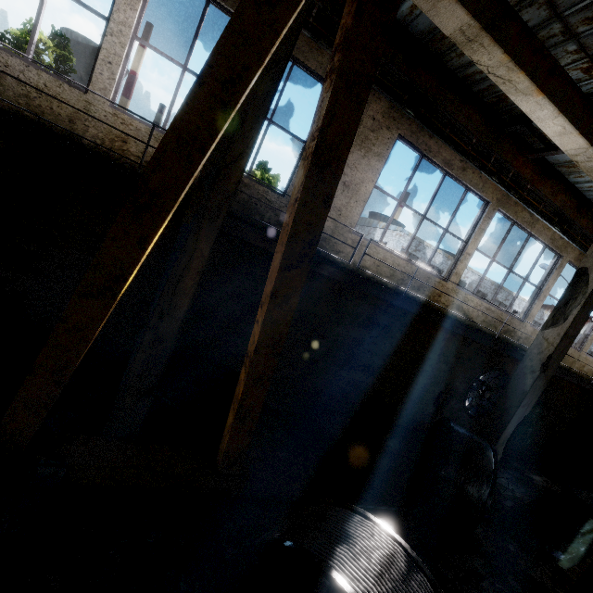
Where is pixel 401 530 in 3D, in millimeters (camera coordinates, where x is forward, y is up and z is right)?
(5699, -4497, 2021)

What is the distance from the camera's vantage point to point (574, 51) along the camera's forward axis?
221 inches

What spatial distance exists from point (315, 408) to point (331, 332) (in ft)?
7.79

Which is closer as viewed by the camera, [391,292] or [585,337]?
[391,292]

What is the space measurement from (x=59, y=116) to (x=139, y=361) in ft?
16.0

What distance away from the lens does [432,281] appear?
8.91 meters

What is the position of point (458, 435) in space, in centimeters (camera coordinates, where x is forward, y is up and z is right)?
(596, -278, 325)

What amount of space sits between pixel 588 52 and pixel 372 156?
13.5 feet

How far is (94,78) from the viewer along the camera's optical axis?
535 centimetres

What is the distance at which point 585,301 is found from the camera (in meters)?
6.43

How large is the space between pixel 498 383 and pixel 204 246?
1217 centimetres

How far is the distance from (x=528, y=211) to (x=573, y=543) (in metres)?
8.52

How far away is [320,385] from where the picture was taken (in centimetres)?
881

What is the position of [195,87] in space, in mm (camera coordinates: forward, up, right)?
(2203, 1553, -754)

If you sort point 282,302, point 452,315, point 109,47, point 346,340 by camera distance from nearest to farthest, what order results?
1. point 282,302
2. point 109,47
3. point 346,340
4. point 452,315

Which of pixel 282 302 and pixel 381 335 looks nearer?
pixel 282 302

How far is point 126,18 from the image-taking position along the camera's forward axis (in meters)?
5.25

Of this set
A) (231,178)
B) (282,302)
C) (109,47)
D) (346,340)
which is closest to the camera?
(282,302)

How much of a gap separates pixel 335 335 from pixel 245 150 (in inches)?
233

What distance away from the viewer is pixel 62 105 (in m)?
5.33

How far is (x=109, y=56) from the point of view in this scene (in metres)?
5.33

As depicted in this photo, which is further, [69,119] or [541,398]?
[541,398]

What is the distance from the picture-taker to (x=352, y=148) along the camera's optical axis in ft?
23.2
